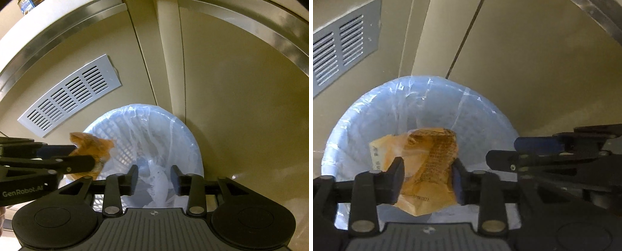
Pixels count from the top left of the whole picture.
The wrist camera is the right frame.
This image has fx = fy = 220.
Question: Which of the spot at (473,54) and the spot at (453,178) is at the front, depth-wise? Answer in JSON.
Answer: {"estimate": "spot at (453,178)"}

Question: How much distance separates the camera from the spot at (384,194)? (Unit: metres) Answer in JSON.
Answer: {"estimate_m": 0.094}

Question: what depth is the crumpled wrapper at (431,161) at
(Unit: metres) Answer in JSON.
Answer: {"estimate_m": 0.142}

Question: checking depth order, the spot at (378,26) or the bin at (422,110) nearer the camera? Answer in JSON.
Answer: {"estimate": "spot at (378,26)"}

Question: Determine the additional camera distance of the spot at (339,167) over the spot at (474,192). (Unit: metres) Answer in JSON.
Answer: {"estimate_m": 0.113}

